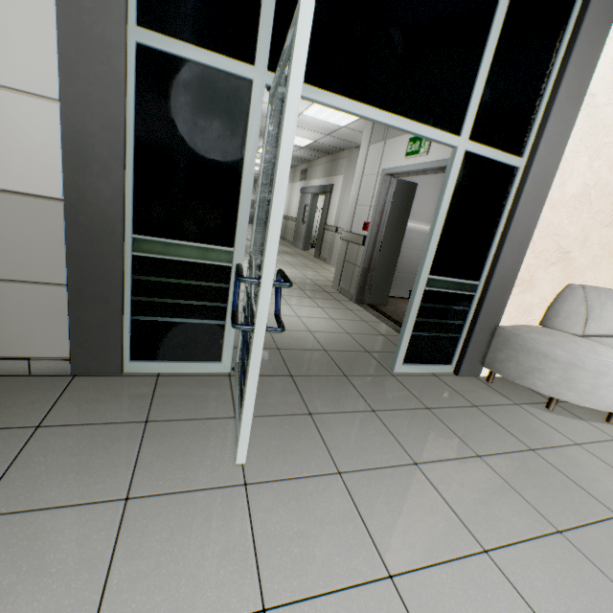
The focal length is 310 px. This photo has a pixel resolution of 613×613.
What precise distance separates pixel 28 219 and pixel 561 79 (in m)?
3.86

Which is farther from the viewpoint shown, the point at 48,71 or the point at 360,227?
the point at 360,227

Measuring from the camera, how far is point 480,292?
9.66 feet

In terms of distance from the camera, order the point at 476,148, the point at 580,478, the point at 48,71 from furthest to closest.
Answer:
the point at 476,148, the point at 580,478, the point at 48,71

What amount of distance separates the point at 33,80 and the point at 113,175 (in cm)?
52

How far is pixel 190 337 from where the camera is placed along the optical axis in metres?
2.26

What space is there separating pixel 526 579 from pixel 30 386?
2.73 m

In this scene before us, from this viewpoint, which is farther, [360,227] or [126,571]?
[360,227]

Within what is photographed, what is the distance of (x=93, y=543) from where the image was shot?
3.68 feet

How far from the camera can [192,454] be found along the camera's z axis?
159 centimetres

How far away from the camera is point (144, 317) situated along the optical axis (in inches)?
82.9

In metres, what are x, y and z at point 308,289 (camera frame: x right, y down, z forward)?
(0.04, -0.31, 5.66)

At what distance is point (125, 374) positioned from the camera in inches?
84.7

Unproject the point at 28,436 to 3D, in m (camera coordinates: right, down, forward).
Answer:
(-1.37, 0.64, 1.51)

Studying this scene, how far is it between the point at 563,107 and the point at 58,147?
142 inches

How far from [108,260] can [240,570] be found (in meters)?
1.76

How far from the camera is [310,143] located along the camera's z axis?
8898 millimetres

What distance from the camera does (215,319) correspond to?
2.27 metres

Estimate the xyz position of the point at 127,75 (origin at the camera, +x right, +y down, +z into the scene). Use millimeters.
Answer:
(-969, -1255, 1663)

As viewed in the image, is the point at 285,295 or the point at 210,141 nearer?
the point at 210,141

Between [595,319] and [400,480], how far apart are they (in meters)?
2.88

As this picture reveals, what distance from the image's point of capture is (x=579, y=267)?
3.19m

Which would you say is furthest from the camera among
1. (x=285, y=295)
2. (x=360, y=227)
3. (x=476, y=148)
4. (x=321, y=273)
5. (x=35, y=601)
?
(x=321, y=273)
